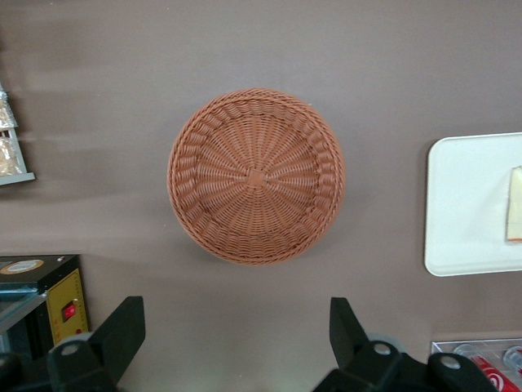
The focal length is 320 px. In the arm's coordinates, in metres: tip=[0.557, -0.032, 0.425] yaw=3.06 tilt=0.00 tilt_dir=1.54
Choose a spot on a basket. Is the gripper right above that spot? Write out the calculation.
Basket: pixel (257, 175)
Where the gripper would land: (255, 190)
Gap right in the picture ~ 0.005 m
Gap up in the picture ~ 0.027 m
Picture right, in the arm's axes = (cos(yaw), sin(yaw)) = (cos(3.06), sin(3.06)) = (-0.997, 0.082)
Picture up, in the arm's axes = (-sin(yaw), cos(yaw)) = (-0.082, -0.997)
Move = gap right * picture right + gap up * picture up = 0.005 * (-0.997, 0.082) + 0.027 * (-0.082, -0.997) = (-0.007, -0.027) m
Goal = tip + move = (0.557, -0.032) + (-0.007, -0.027) = (0.550, -0.059) m
Distance to move = sqrt((-0.007)**2 + (-0.027)**2) = 0.028 m
Lined up (within 0.02 m)? 0.028 >= 0.02, so no
